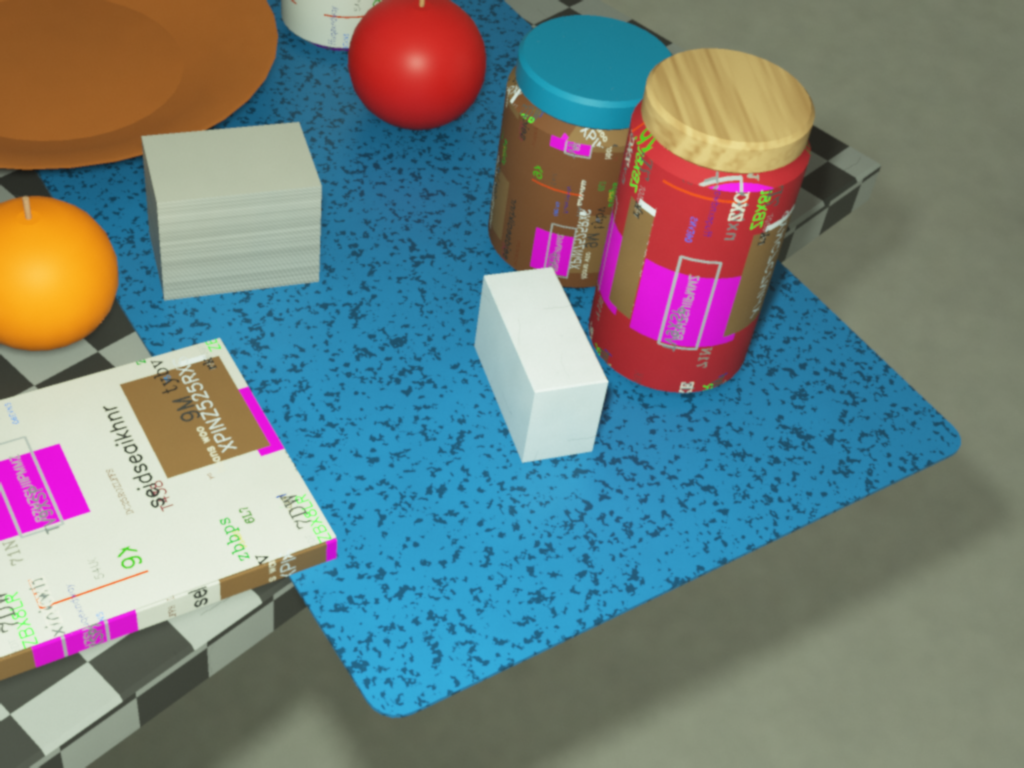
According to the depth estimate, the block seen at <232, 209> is 24.9 in from the camera.
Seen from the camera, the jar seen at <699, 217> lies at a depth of 22.7 in.
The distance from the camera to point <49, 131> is 28.6 in.
